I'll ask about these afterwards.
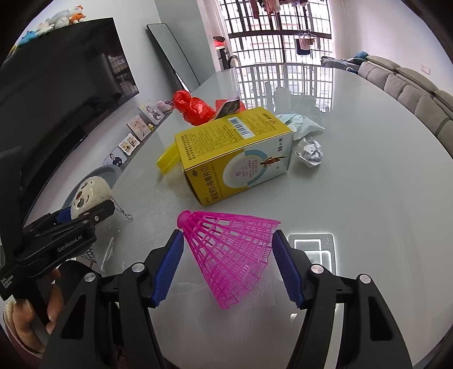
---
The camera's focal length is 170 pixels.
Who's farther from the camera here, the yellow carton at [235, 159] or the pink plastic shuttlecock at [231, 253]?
I think the yellow carton.
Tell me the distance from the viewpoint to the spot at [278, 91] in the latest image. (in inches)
That's 16.9in.
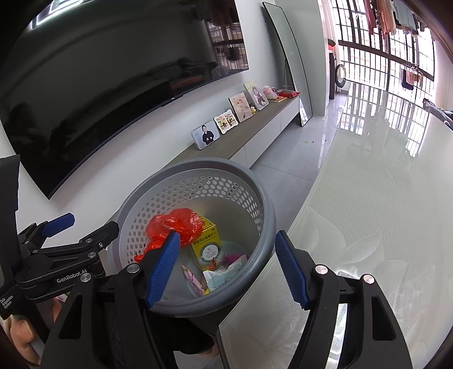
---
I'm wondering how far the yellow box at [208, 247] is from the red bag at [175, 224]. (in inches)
~4.1in
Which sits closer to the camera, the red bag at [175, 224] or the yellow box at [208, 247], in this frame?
Looks like the red bag.
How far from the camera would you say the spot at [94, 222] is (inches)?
Somewhere near 26.7in.
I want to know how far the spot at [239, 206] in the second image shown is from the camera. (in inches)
Maybe 13.3in.
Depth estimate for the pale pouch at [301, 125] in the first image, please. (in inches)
The depth is 8.9in.
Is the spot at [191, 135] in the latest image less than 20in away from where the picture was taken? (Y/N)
N.
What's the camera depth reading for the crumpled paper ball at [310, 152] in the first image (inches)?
Depth: 7.4in.
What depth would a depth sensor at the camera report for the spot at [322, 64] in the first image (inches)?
It's 75.8in away.
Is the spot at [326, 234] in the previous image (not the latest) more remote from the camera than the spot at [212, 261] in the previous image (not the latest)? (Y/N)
Y.
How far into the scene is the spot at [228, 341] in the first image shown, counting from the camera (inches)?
That's 4.0in.
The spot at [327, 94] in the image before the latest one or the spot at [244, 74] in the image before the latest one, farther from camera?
The spot at [244, 74] in the image before the latest one sits farther back.
